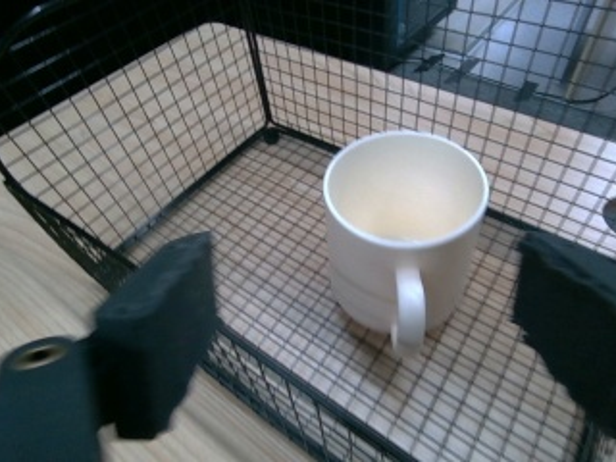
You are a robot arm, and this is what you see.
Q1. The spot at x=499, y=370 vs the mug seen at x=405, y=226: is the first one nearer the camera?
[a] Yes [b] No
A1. a

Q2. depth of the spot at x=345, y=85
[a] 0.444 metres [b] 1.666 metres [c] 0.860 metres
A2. a

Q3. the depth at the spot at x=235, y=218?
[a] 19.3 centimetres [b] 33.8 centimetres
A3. b

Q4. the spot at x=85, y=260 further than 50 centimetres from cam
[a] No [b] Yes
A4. a

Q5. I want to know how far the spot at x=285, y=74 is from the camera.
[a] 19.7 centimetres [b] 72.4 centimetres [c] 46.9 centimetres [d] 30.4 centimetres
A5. c

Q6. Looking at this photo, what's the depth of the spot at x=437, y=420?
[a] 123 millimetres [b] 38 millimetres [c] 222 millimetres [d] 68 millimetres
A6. c

